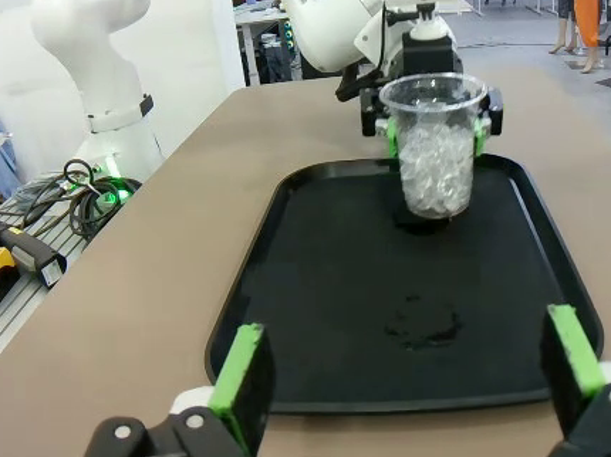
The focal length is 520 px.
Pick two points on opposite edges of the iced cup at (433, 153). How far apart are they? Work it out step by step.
True size: about 12.5 cm
Endpoints: (433, 74), (433, 217)
Apparent size = 217 - 74 = 143 px
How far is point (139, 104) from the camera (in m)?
0.84
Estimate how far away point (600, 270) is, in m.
0.35
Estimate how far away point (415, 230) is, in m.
0.44
